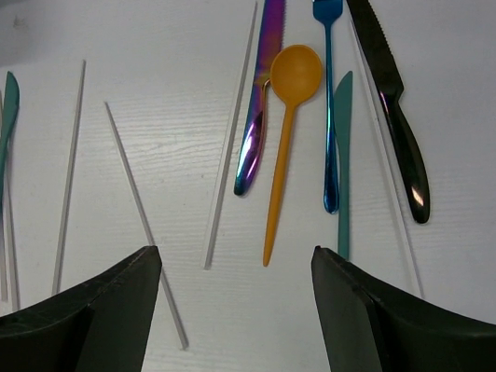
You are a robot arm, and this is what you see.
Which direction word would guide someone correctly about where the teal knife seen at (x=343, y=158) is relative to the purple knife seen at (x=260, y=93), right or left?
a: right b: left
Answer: a: right
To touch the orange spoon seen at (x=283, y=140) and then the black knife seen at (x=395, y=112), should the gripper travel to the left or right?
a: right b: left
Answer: a: right
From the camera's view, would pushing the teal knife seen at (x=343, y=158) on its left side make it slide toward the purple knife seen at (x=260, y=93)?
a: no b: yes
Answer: a: no
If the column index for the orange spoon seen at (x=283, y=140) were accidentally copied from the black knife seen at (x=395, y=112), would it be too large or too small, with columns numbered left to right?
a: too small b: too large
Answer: b: too large
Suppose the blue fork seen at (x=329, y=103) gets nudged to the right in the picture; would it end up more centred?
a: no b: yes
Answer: a: no
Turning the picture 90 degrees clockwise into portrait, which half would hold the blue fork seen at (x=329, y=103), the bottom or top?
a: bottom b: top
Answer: a: bottom
